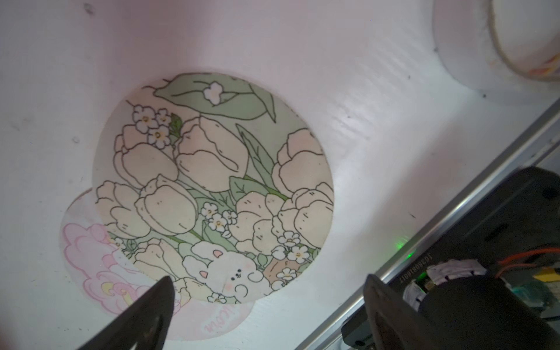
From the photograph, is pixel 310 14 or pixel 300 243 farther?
pixel 300 243

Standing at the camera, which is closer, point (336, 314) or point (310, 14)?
point (310, 14)

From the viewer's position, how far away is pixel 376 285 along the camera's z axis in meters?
0.089

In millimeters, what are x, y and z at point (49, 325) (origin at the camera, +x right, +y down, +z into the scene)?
(-260, 164, 227)

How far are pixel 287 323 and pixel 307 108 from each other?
0.197m

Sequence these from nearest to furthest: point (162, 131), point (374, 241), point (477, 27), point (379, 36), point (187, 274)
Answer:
point (477, 27) → point (379, 36) → point (162, 131) → point (374, 241) → point (187, 274)

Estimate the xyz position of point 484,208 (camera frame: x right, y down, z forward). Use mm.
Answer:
(140, 21, 129)

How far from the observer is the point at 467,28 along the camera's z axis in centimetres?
8.7

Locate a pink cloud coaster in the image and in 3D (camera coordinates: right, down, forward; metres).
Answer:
(90,257), at (-0.167, 0.071, 0.180)

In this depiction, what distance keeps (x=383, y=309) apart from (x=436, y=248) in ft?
0.324

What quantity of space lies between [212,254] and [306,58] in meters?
0.156

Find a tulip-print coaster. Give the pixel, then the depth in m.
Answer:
(212,181), 0.142 m

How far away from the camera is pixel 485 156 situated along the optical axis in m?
0.127

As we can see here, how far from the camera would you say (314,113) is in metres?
0.121

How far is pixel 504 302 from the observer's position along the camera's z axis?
110 millimetres

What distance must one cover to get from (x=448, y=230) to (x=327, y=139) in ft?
0.363

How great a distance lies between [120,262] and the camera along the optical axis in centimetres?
18.1

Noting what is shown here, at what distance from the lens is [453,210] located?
0.459 feet

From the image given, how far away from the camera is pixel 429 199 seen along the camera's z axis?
0.140 m
